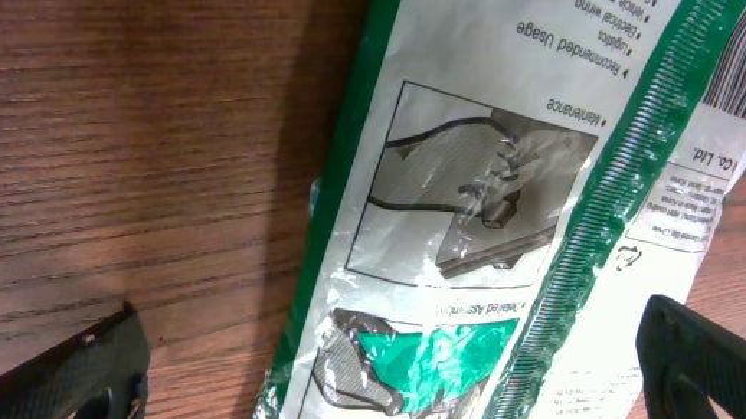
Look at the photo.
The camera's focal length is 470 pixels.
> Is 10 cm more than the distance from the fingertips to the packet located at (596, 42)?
Yep.
